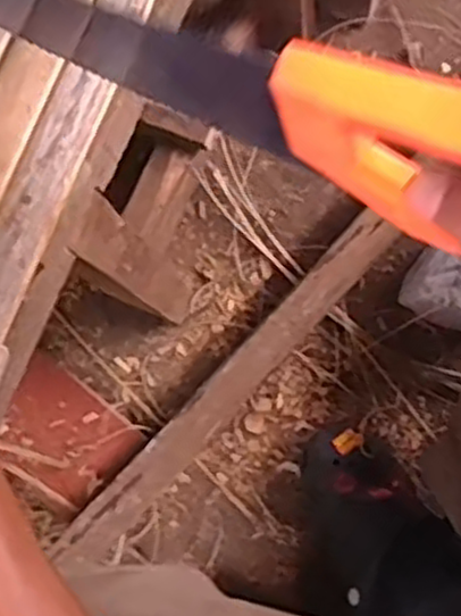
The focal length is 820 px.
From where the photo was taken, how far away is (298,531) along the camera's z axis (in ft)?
2.68

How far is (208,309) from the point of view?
0.86 meters

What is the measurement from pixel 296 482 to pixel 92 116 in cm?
50.2

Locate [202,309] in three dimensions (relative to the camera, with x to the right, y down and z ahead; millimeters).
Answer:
(-27, 1, 858)

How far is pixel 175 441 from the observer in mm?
787

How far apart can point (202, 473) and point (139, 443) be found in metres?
0.07

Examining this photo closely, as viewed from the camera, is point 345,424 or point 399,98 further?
point 345,424

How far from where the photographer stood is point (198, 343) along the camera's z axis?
0.86 meters

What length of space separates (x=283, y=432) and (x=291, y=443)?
0.01 m

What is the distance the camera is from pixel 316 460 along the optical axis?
784 millimetres

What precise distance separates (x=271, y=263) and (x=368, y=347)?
134 mm

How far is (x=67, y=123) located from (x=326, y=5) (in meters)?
0.51

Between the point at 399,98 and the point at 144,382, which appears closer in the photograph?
the point at 399,98

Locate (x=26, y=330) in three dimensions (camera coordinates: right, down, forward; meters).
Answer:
(-0.109, 0.012, 0.459)

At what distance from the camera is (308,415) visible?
0.85 metres

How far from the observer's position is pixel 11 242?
16.55 inches

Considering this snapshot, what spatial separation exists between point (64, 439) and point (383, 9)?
57.0 cm

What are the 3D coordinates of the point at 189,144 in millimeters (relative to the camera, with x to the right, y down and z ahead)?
(-39, -161, 812)

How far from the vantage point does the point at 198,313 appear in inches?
33.76

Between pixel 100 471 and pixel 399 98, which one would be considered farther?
pixel 100 471

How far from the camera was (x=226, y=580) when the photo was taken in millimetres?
818
